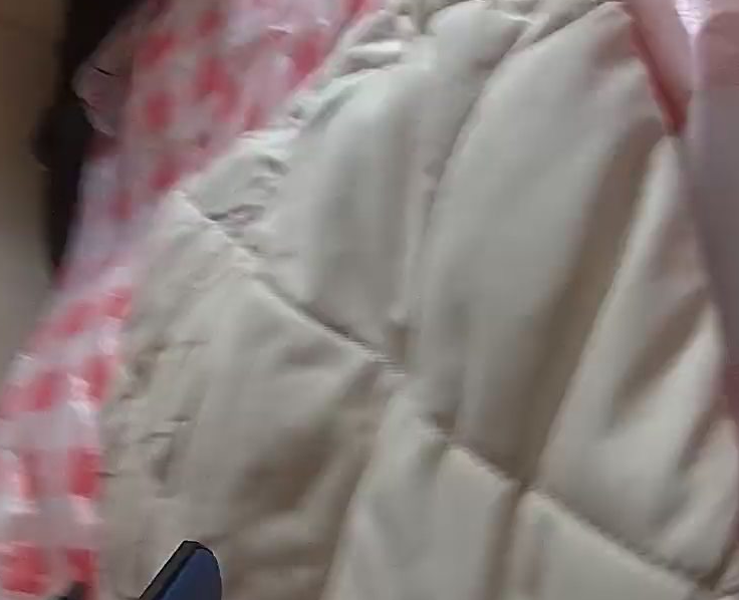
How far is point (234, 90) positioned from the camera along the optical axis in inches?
28.63

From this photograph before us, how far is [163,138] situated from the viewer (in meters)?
0.881

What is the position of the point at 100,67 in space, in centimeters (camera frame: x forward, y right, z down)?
(92.7, -45.9, -39.6)

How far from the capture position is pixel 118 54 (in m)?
0.917

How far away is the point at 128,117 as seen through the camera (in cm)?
92.6

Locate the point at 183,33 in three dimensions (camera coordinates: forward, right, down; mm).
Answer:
(866, -295, -411)

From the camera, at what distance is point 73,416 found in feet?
2.229

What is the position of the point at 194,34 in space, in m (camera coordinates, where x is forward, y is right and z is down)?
(0.859, -0.274, -0.404)

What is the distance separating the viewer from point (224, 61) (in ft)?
2.718

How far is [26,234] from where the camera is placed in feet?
3.659

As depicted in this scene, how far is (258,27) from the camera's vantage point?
2.259 ft

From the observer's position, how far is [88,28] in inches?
39.20
